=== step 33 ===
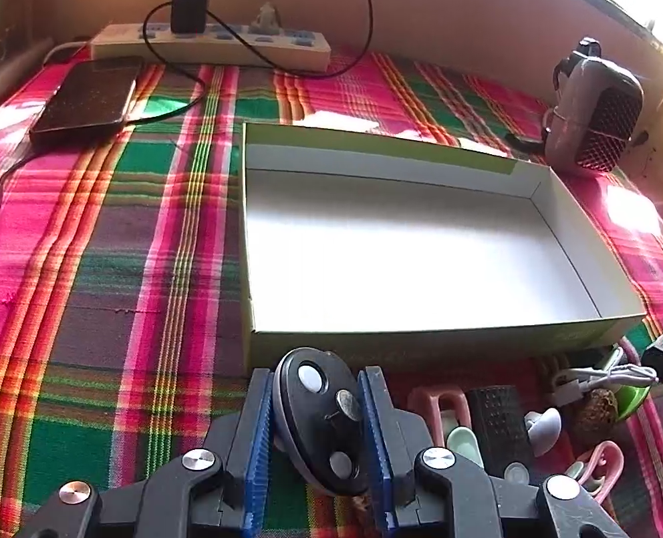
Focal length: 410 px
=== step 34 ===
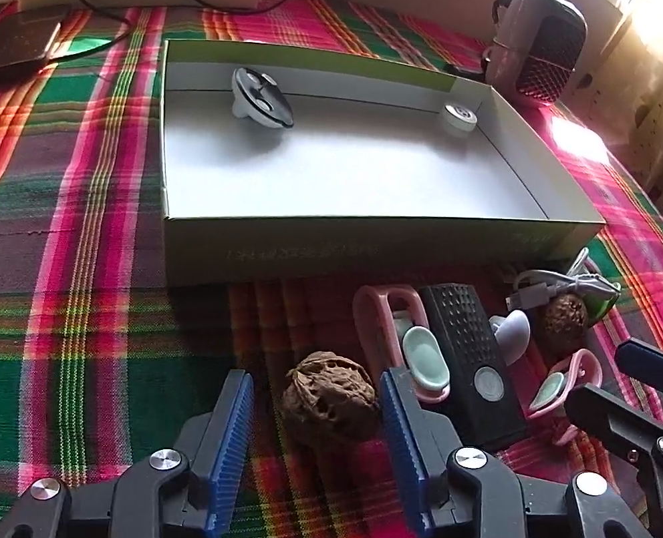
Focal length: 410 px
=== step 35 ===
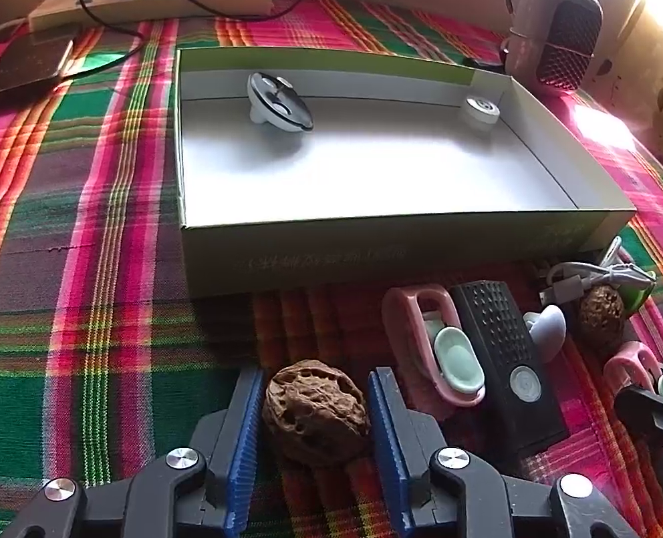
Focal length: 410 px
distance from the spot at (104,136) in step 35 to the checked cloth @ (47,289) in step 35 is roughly 10.4 centimeters
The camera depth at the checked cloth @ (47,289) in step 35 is 13.2 centimeters.
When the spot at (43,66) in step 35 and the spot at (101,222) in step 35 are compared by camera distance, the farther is the spot at (43,66) in step 35.
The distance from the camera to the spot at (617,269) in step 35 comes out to 16.0 centimeters.
